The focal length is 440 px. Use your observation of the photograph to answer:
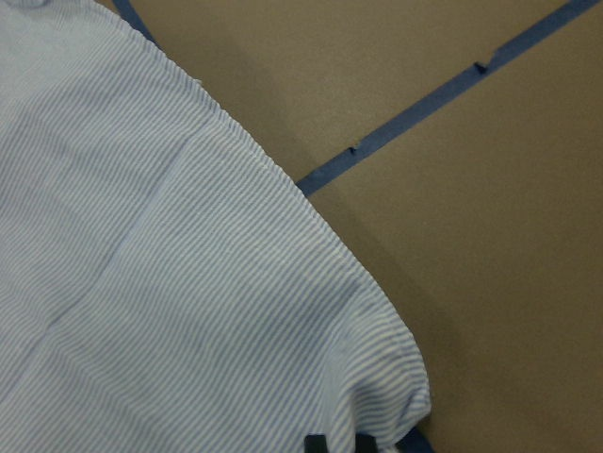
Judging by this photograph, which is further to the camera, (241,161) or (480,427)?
(241,161)

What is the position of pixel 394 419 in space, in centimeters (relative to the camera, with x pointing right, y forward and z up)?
(3.2, 15.4, -6.8)

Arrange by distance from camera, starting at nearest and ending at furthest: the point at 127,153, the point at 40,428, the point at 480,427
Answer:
1. the point at 480,427
2. the point at 40,428
3. the point at 127,153

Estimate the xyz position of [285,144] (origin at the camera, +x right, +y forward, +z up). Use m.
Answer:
(-0.008, 0.215, 0.040)

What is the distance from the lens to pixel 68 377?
0.620 ft

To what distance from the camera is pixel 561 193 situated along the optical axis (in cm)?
17.6

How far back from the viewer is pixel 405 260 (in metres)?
0.180

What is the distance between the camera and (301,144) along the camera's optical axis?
8.40 inches

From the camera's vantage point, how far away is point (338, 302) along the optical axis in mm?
171

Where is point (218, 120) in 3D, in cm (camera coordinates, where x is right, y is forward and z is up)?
(-4.1, 21.3, 5.1)

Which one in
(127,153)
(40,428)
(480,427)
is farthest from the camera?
(127,153)

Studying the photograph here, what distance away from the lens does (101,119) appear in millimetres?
227

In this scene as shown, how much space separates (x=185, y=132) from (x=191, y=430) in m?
0.134

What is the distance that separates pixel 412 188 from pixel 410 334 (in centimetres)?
6.6

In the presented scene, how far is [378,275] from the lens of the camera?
181mm

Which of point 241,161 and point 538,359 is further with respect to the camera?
point 241,161

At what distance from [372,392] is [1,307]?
0.595 ft

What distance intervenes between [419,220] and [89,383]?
15.8 centimetres

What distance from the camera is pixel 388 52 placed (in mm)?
224

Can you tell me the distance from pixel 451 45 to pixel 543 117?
58 millimetres

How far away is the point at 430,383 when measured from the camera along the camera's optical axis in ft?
0.525

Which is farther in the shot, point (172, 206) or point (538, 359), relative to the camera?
point (172, 206)

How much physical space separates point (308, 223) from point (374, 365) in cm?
6.2
